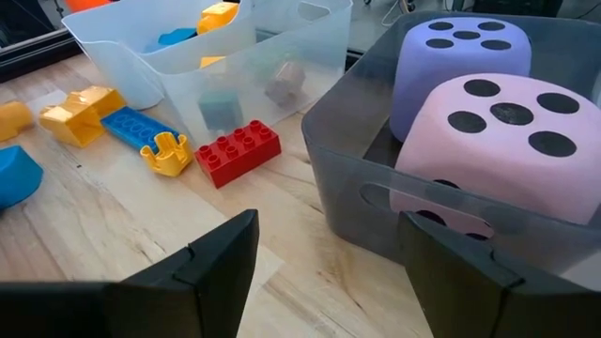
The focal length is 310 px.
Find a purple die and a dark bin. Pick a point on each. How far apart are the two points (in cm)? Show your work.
Purple die: at (461, 65), depth ≈ 18.7 cm
Dark bin: at (347, 188), depth ≈ 15.4 cm
Difference across the image ≈ 10.5 cm
Depth difference = 18.7 − 15.4 = 3.3 cm
Distance = √(difference across the image² + depth difference²) = √(10.5² + 3.3²) = 11.0 cm
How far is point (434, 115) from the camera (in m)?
0.15
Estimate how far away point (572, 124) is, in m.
0.13
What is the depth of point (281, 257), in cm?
19.5
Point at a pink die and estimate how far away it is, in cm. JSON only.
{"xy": [508, 141], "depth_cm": 13.0}
